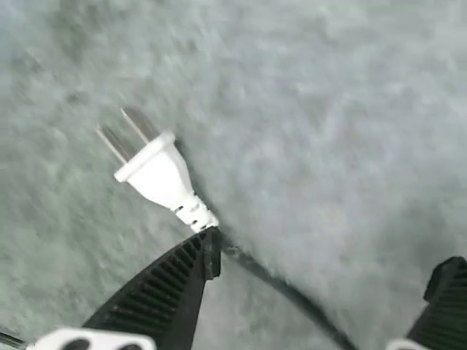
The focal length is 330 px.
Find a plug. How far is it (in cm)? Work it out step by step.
Pixel: (156, 170)
Opposite edges: (132, 186), (183, 159)
Span in the image = sqrt((183 - 132)^2 + (186 - 159)^2) = 58 px
Actual span: about 2.1 cm
Depth = focal length * actual span / span in the image = 330 * 2.1 / 58 = 11.9 cm
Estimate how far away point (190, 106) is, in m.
0.116
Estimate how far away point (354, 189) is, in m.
0.117
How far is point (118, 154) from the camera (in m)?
0.125
